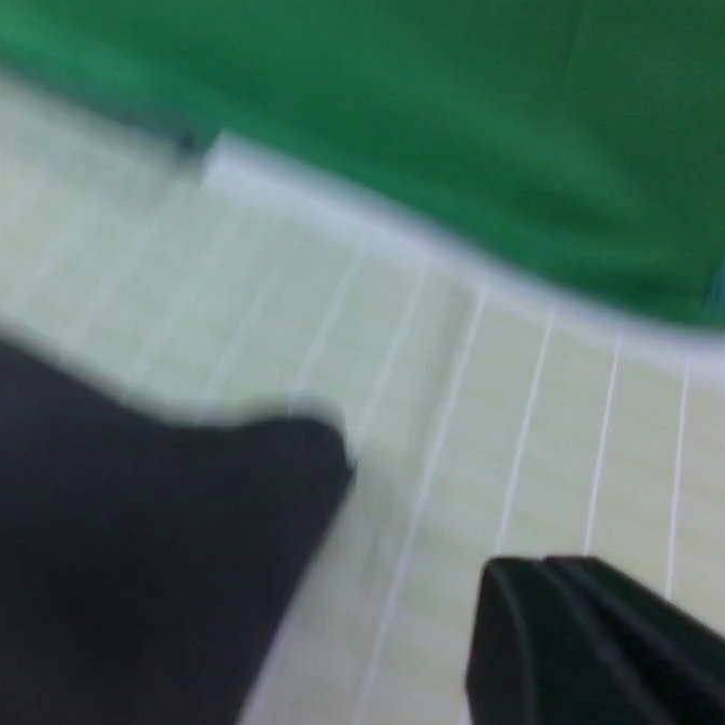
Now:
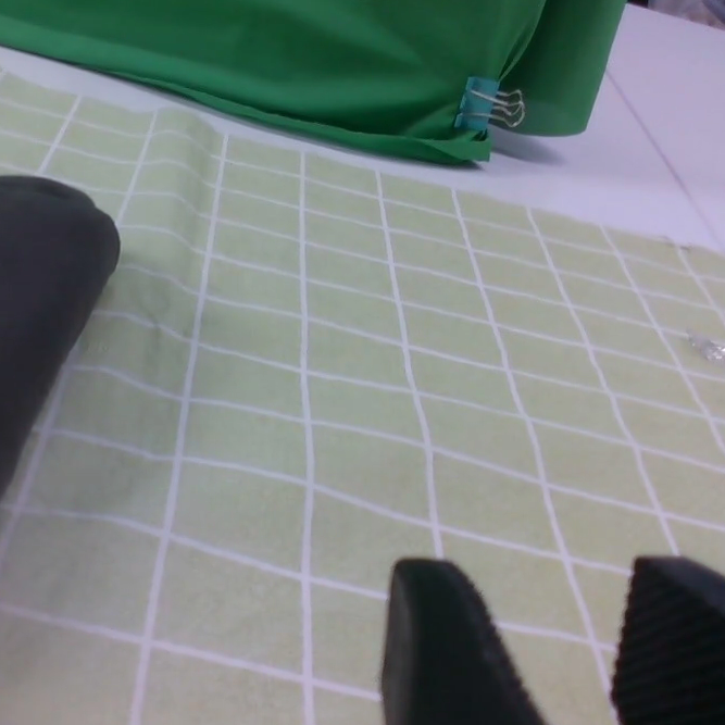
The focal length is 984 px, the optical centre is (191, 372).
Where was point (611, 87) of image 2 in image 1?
out of view
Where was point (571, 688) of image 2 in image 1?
out of view
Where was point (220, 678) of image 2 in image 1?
out of view
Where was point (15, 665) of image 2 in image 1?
out of view
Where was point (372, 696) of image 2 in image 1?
out of view
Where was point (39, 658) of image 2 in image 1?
out of view
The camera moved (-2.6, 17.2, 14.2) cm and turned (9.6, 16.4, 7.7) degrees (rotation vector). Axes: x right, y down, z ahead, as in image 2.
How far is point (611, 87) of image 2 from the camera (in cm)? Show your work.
Match in image 1: out of view, so can't triangulate
Depth: about 85.0 cm
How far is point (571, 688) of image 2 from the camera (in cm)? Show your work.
Match in image 1: out of view, so can't triangulate
Depth: about 30.3 cm
